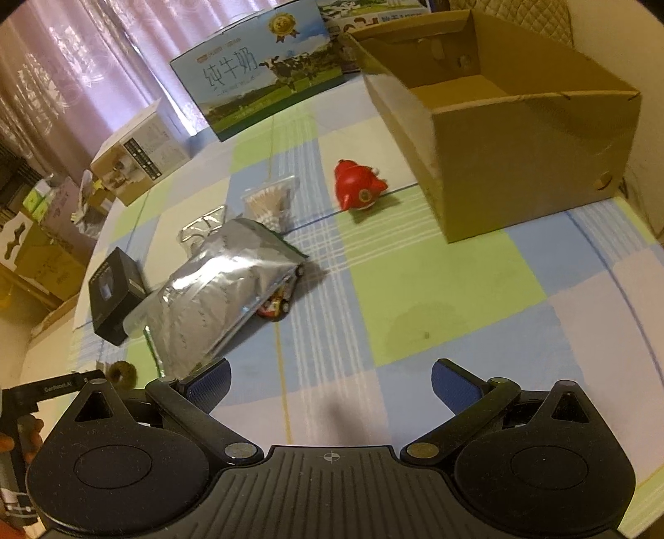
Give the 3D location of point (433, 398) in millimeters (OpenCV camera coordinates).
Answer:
(71, 77, 197)

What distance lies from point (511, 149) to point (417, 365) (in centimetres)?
17.1

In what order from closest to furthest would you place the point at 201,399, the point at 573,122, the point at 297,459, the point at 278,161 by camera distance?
the point at 297,459
the point at 201,399
the point at 573,122
the point at 278,161

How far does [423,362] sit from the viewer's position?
214 mm

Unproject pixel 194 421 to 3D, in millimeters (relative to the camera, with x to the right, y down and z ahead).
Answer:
(-34, 33, 67)

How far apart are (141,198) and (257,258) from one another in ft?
1.515

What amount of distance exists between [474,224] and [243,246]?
7.87 inches

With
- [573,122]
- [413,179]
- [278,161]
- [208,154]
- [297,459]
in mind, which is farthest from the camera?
[208,154]

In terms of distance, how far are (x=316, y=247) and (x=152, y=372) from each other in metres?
0.227

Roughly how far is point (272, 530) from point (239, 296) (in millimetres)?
231

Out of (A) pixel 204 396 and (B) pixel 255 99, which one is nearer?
(A) pixel 204 396

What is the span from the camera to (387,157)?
1.144 ft

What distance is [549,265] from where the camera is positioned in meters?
0.213

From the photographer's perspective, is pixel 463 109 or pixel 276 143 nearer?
pixel 463 109

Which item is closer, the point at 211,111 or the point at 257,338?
the point at 257,338

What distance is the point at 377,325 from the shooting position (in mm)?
242

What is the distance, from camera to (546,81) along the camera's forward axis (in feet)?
0.799

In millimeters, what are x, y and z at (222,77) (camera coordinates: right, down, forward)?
(-191, -369, 430)

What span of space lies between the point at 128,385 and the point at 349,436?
10.19 inches

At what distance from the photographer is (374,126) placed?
395 mm

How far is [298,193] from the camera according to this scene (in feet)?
1.195

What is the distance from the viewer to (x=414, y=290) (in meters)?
0.247

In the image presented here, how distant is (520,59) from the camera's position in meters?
0.268
